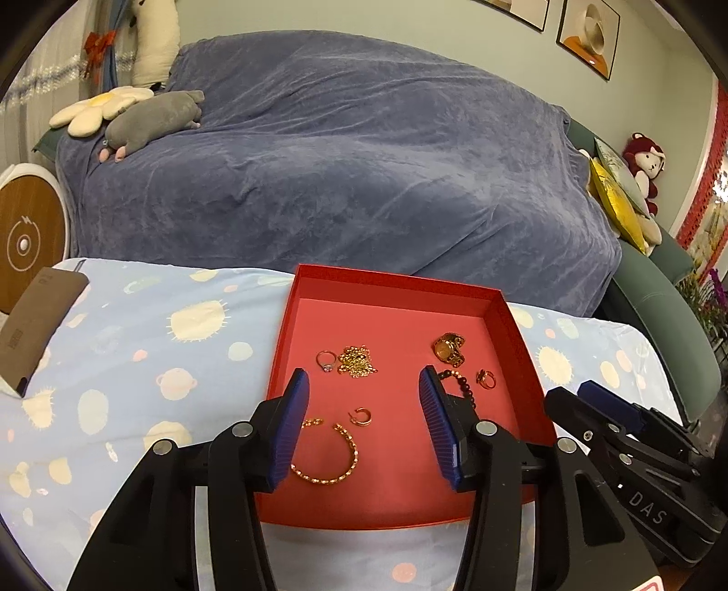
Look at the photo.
The blue-grey throw at (345,159) is at a depth of 0.700 m.
Of the gold brooch at (450,348) and the surface at (218,380), the camera is closer to the surface at (218,380).
Of the surface at (485,162) and the red tray at (396,282), the camera is closer to the red tray at (396,282).
The camera sees the surface at (371,165) at a depth of 0.700 m.
